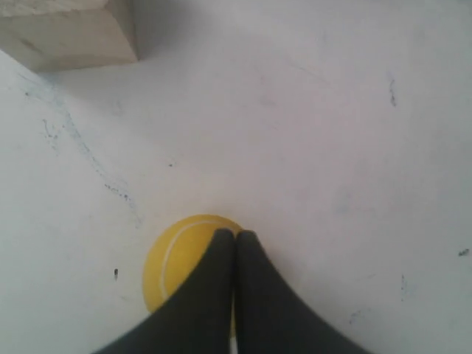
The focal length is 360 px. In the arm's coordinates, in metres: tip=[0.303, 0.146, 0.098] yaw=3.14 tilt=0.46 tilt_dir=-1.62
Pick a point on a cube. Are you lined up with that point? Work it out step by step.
Cube: pixel (49, 35)
Going straight down, the gripper lands at: (226, 231)
Offset right in the image ≈ -0.084 m
Offset up in the image ≈ 0.093 m
Image right, in the arm's axes = (cos(yaw), sin(yaw)) = (cos(3.14), sin(3.14)) = (-1.000, 0.002)
Image up, in the arm's axes = (-sin(yaw), cos(yaw)) = (-0.002, -1.000)
Move = offset right · image right + offset up · image up = -0.084 · (-1.000, 0.002) + 0.093 · (-0.002, -1.000) = (0.084, -0.093) m
Target = tip + move = (0.303, 0.146) + (0.084, -0.093) = (0.387, 0.053) m
Length of the move = √(0.084² + (-0.093)²) = 0.125 m
Lined up (within 0.02 m)? 0.125 ≥ 0.02, so no
